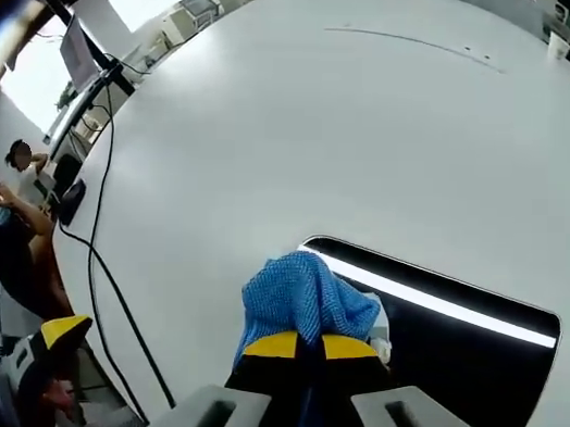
Depth to pixel (x=459, y=268), please. Tell me briefly. Pixel (x=459, y=268) has a depth from the camera of 11.4 cm.
Estimate the real-world distance between pixel (x=403, y=188) and the cloth at (x=305, y=298). Answer in a sentence. The vector from pixel (x=403, y=188) to the cloth at (x=305, y=298) has a length of 10.5 cm.
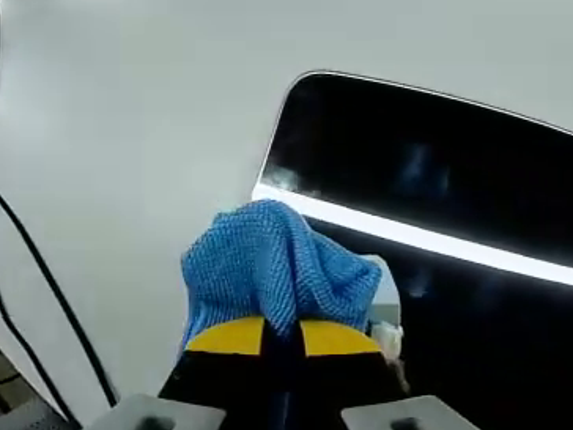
Depth to pixel (x=52, y=38), please. Tell me briefly. Pixel (x=52, y=38) has a depth from the camera of 21.8 cm.
Estimate the real-world distance between the blue cleaning cloth at (x=269, y=268) and pixel (x=405, y=76). Answer in a sentence. The vector from the blue cleaning cloth at (x=269, y=268) to pixel (x=405, y=76) has a length of 11.6 cm.
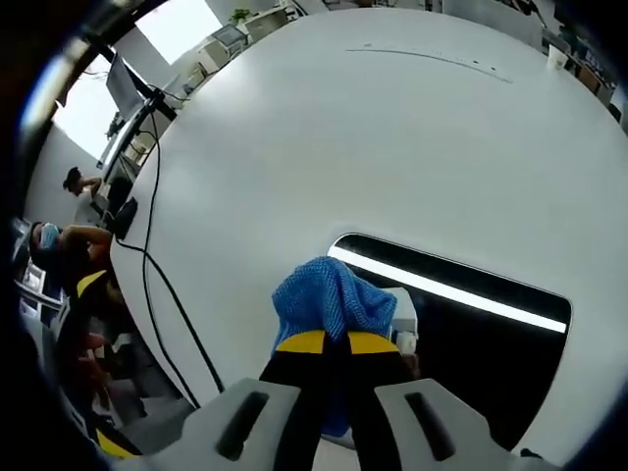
Depth to the blue cleaning cloth at (x=329, y=294), please. Answer in a sentence. The blue cleaning cloth at (x=329, y=294) has a depth from the camera of 10.7 cm.
Estimate the real-world distance between the blue cleaning cloth at (x=329, y=294) and the white worktop at (x=392, y=128). Answer in a sentence. The vector from the blue cleaning cloth at (x=329, y=294) to the white worktop at (x=392, y=128) has a length of 16.7 cm.
